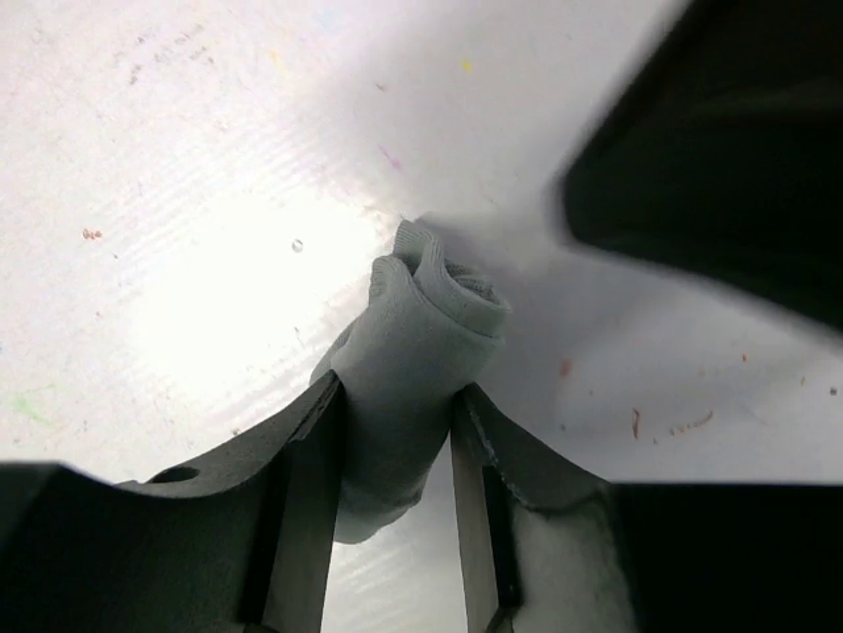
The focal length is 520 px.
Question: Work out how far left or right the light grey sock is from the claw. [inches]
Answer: right 0.3 inches

